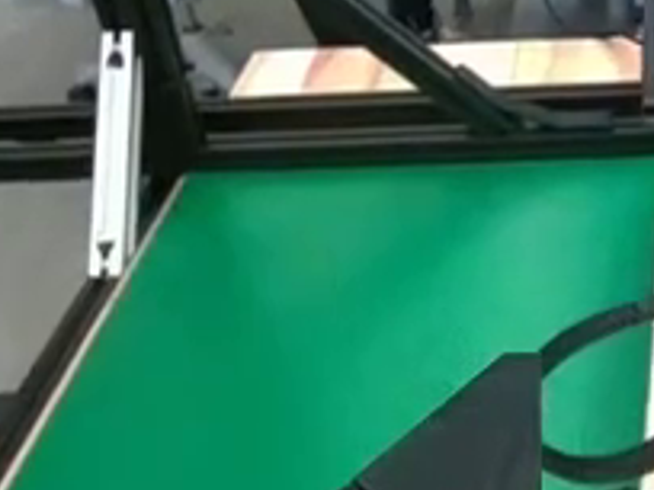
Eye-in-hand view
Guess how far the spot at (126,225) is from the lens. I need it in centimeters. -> 67.1 cm
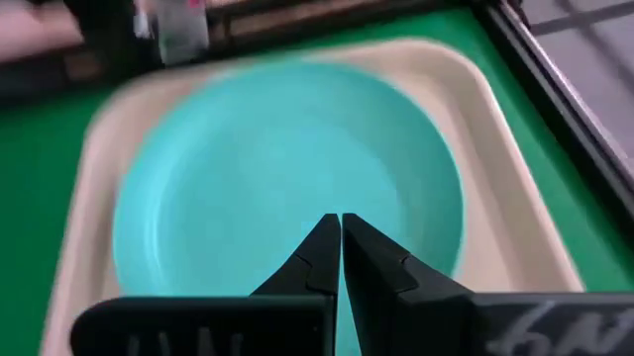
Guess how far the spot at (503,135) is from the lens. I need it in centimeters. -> 24.0 cm
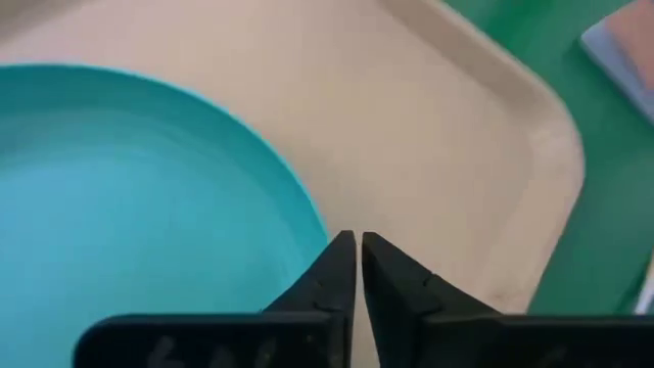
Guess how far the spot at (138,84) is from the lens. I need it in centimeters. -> 16.1 cm
